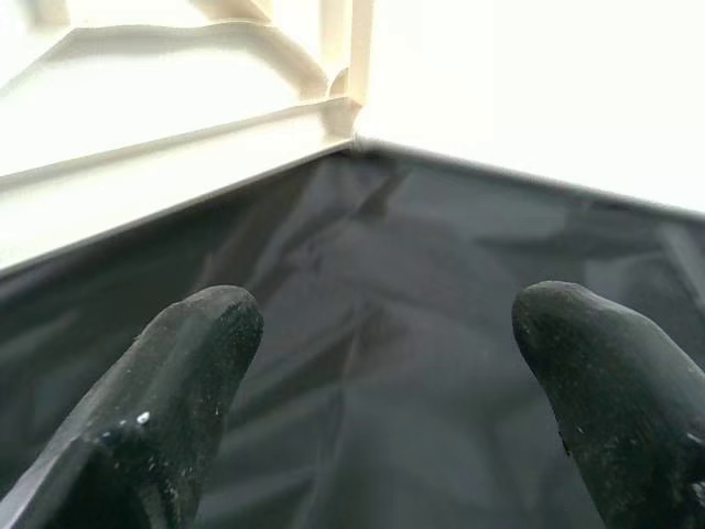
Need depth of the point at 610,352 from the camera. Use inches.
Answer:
About 2.7 in
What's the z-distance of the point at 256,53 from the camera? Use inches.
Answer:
About 14.0 in
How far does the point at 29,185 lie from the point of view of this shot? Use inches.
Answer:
About 9.7 in
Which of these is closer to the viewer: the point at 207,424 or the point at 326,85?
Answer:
The point at 207,424
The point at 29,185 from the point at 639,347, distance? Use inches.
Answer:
About 11.4 in
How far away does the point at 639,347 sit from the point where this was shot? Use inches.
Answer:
About 2.6 in
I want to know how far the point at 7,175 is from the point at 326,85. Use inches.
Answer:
About 11.0 in
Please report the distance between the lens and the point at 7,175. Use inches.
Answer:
About 9.2 in
